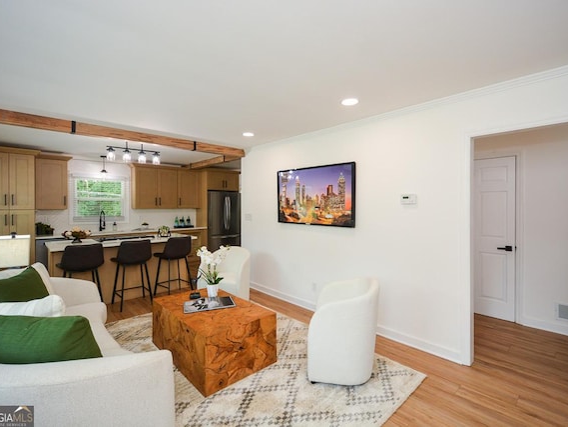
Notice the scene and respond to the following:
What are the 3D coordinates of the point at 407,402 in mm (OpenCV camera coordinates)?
(903, 1375, 2149)

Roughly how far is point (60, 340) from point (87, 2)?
1627 mm

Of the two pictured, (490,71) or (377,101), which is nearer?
(490,71)

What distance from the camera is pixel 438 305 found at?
285cm

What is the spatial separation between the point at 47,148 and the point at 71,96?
3215 mm

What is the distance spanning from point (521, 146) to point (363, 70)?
8.62ft

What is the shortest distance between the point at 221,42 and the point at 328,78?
89 centimetres

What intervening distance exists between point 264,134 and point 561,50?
10.1 feet

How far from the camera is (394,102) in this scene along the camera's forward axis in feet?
9.37

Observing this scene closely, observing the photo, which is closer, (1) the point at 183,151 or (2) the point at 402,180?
(2) the point at 402,180

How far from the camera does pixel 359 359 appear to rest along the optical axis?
2.26 meters

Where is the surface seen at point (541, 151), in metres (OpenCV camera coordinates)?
(2.96, -0.71, 3.35)

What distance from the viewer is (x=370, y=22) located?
1.61 metres

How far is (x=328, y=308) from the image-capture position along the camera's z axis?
7.44 ft

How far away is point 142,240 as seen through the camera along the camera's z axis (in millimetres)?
4313

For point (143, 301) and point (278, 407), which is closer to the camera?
point (278, 407)

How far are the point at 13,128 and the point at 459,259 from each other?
17.6ft

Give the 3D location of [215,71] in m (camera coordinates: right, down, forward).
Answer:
(-0.51, -1.06, 2.23)

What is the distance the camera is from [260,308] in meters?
2.78

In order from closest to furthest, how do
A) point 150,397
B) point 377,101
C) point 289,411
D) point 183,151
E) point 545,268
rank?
point 150,397
point 289,411
point 377,101
point 545,268
point 183,151

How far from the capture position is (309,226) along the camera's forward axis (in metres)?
4.14

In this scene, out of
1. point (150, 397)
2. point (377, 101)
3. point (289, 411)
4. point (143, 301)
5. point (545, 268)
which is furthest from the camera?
point (143, 301)

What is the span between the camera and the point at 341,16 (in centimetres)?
156
